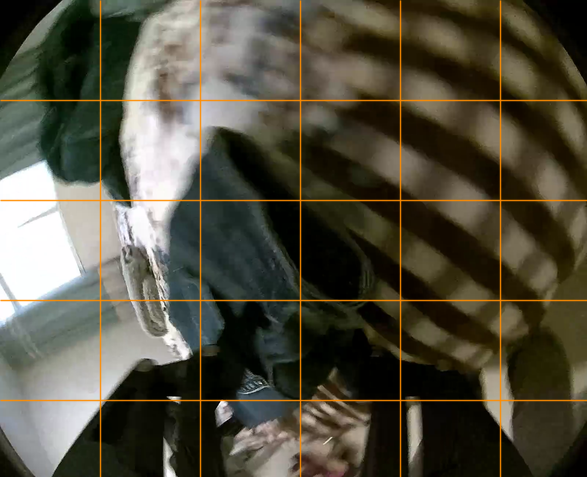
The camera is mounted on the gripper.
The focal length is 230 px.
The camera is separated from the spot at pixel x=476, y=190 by 2.7 in.
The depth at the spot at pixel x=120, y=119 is 18.9 in.
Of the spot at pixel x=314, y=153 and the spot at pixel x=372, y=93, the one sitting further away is the spot at pixel x=314, y=153.
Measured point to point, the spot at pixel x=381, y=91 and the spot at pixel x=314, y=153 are 2.0 in apart.
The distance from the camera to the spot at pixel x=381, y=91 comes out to 3.2 in.
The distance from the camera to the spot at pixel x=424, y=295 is 3.9 in.
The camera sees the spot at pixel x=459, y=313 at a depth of 3.4 in.
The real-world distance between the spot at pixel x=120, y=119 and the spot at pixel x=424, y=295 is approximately 33.6 in.
